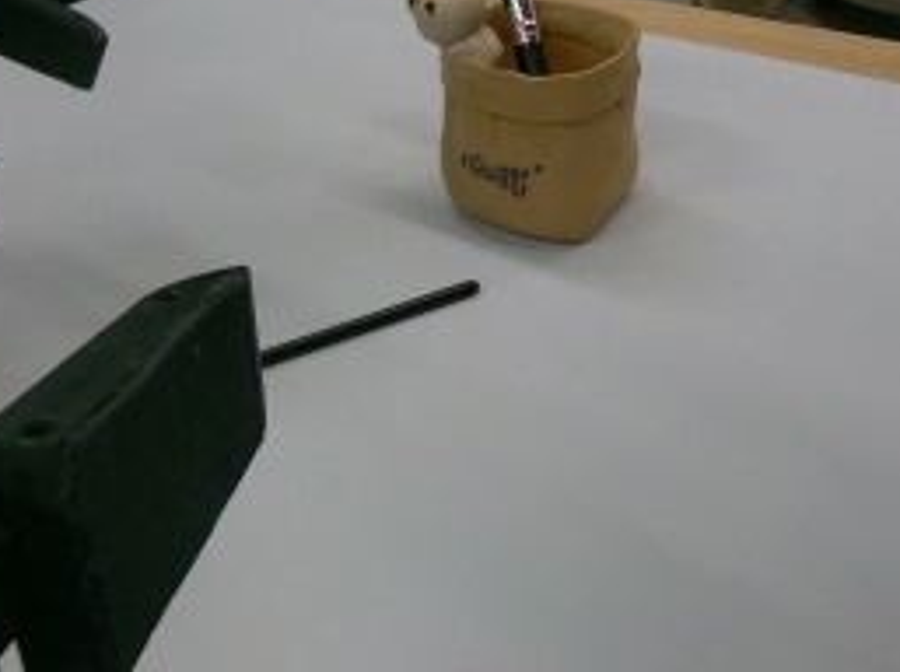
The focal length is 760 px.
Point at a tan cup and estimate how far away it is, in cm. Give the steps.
Location: (541, 155)
Edge pixels: (446, 120), (632, 120)
Apparent size = 632 - 446 = 186 px
Physical size ≈ 7.3 cm
Distance from the camera = focal length * physical size / apparent size = 760 * 7.3 / 186 = 29.8 cm
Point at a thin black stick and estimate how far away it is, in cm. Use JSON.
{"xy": [334, 334], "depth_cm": 28.1}
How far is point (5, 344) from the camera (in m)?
0.295
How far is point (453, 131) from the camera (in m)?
0.308
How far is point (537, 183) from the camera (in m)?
0.295
